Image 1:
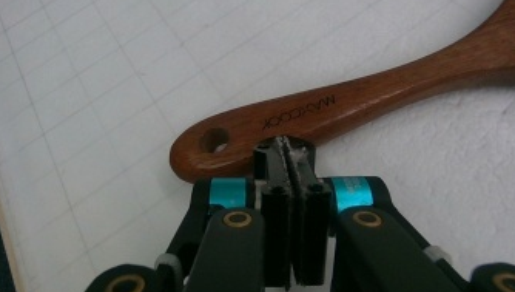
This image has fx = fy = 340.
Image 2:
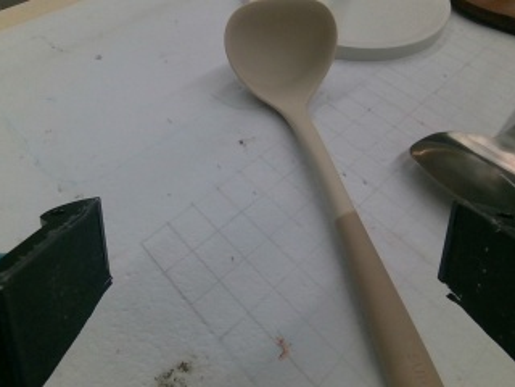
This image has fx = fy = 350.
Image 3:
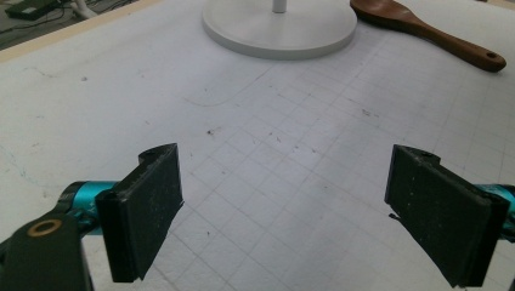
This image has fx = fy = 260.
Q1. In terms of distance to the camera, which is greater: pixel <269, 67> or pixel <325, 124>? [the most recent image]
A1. pixel <269, 67>

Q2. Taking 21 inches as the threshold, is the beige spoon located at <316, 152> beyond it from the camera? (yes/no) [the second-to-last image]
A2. no

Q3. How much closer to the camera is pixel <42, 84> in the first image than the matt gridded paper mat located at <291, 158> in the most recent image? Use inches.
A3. 2.3 inches

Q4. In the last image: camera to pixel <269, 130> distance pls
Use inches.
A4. roughly 9.1 inches

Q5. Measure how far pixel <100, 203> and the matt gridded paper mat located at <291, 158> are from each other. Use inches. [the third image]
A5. roughly 6.4 inches

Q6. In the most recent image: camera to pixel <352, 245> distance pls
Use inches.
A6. roughly 6.6 inches

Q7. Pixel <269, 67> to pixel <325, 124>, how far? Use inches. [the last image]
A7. roughly 3.9 inches

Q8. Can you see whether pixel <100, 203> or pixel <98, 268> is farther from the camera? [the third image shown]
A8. pixel <98, 268>

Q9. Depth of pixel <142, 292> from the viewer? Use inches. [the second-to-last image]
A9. roughly 7.4 inches

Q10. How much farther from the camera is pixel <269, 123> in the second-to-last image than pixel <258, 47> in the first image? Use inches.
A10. 4.8 inches

